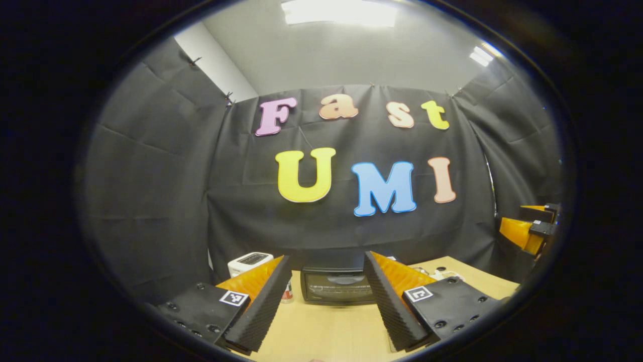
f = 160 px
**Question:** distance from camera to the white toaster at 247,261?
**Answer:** 54.9 cm or so.

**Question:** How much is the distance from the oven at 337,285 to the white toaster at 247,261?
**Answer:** Somewhere around 38.0 cm.

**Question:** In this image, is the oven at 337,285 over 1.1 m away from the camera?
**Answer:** No.

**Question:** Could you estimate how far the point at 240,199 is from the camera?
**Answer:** 87.0 cm or so.

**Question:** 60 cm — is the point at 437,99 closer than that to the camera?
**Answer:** No.

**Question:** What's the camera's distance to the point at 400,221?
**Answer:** Somewhere near 77.2 cm.

